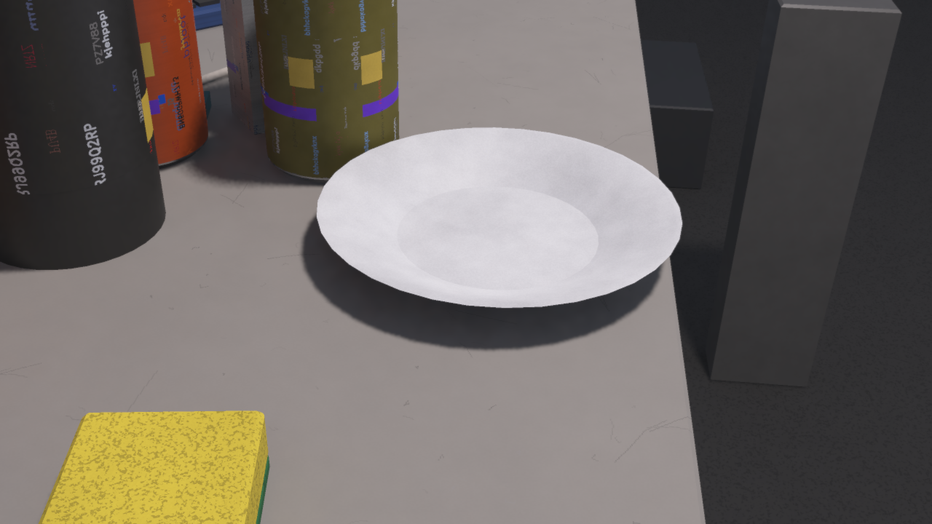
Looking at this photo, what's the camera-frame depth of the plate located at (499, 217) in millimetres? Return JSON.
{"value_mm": 518}
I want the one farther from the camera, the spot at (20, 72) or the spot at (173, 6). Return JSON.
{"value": "spot at (173, 6)"}
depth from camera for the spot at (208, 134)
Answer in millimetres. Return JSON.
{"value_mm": 602}
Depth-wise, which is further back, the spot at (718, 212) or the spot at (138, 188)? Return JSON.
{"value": "spot at (718, 212)"}
